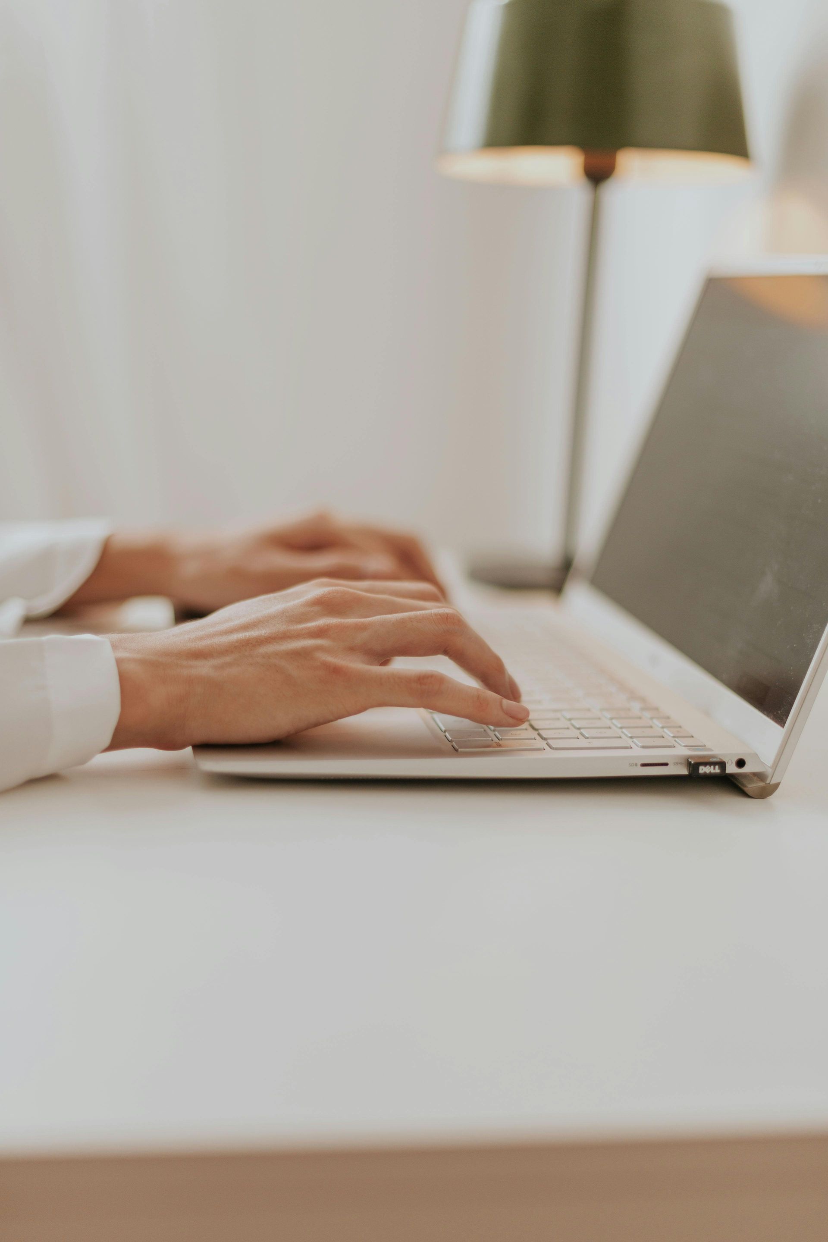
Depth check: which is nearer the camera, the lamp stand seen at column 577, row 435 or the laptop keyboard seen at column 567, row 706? the laptop keyboard
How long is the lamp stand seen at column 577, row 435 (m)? approx. 0.276 m
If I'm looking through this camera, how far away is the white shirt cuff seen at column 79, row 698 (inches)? approx. 22.1 in
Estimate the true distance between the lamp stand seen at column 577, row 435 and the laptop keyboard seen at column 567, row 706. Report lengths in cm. approx. 43.5 cm
